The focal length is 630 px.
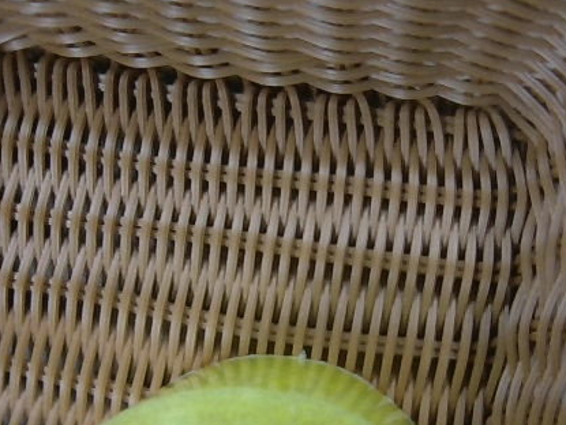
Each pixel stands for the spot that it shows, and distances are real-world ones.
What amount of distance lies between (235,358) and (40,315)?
61 millimetres

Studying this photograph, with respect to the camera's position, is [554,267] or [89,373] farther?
[89,373]

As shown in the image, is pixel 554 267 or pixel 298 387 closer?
pixel 298 387

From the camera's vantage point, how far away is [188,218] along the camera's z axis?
0.19 meters

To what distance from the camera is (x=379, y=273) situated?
0.18 meters

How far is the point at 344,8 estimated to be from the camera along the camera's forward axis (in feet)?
0.52

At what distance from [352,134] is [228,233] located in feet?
0.15

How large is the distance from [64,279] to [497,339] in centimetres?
12.8

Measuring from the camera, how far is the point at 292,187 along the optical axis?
18.7cm

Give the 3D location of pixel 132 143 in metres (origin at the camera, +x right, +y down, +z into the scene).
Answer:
(-0.044, -0.020, 0.194)

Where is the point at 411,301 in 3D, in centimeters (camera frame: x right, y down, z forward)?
(3.7, 2.6, 17.9)

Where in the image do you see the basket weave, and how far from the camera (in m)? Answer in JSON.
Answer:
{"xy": [307, 209], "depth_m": 0.186}

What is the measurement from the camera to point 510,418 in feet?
0.55

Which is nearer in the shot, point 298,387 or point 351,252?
point 298,387

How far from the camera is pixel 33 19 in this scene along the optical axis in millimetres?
188

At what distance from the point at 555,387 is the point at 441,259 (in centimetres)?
4.6

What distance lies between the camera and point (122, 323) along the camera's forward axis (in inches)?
7.44

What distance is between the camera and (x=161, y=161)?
0.19 m
